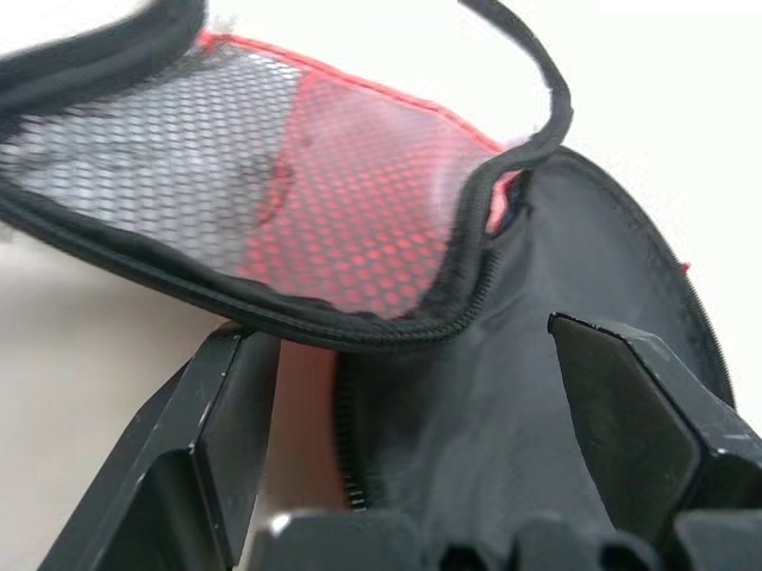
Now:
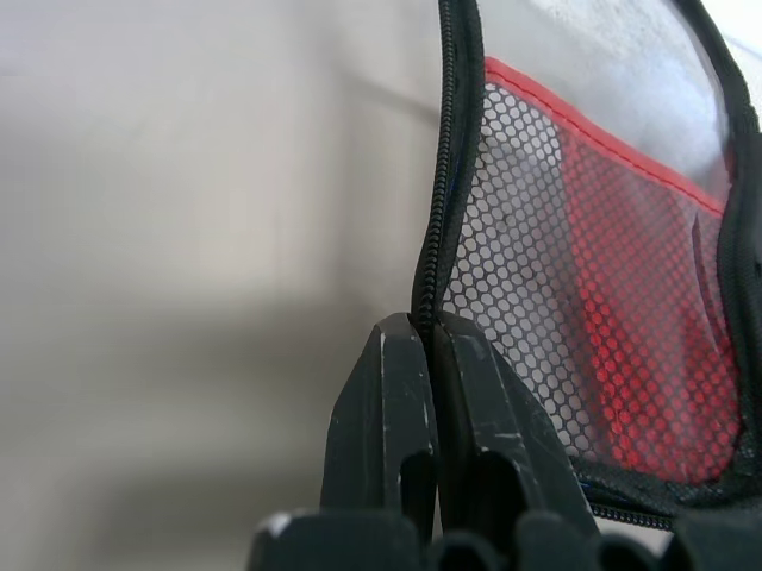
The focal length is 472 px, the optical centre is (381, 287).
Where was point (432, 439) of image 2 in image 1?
on the gripper
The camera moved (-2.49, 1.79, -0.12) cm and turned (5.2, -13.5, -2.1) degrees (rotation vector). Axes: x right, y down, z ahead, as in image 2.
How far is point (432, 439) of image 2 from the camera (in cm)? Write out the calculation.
In image 1: it moves with the camera, so can't triangulate
Depth ~ 6.3 cm
